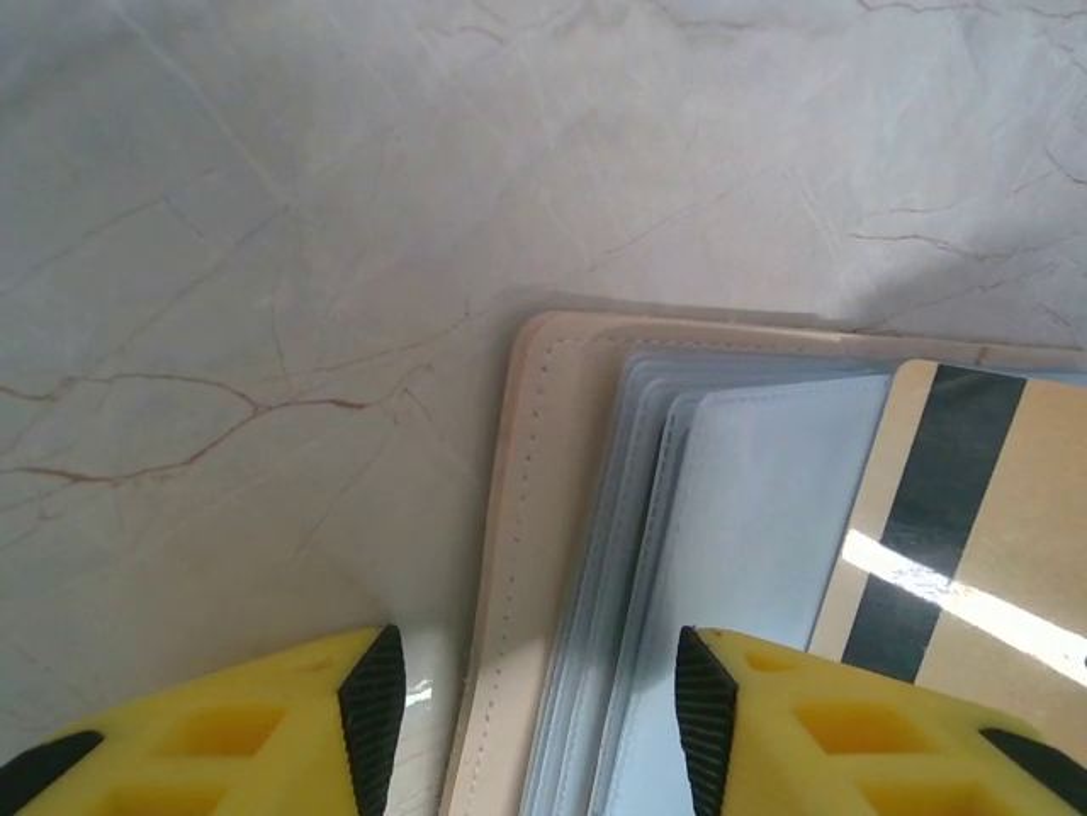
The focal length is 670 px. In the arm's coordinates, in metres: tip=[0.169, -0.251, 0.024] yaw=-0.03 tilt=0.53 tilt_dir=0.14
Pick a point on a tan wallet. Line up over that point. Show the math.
Tan wallet: at (568, 352)
Where the gripper would land: (515, 633)
Error right in the image ≈ 0.008 m
Error up in the image ≈ 0.042 m
Image right, in the arm's axes = (cos(yaw), sin(yaw)) = (cos(-0.03), sin(-0.03)) = (1.000, -0.030)
Image up, in the arm's axes = (-sin(yaw), cos(yaw)) = (0.030, 1.000)
Move = error right × image right + error up × image up = 0.008 × (1.000, -0.030) + 0.042 × (0.030, 1.000) = (0.009, 0.042) m
Target = tip + move = (0.169, -0.251) + (0.009, 0.042) = (0.178, -0.209) m
Distance to move = √(0.009² + 0.042²) = 0.043 m
Lined up already (within 0.02 m)? 0.043 ≥ 0.02, so no
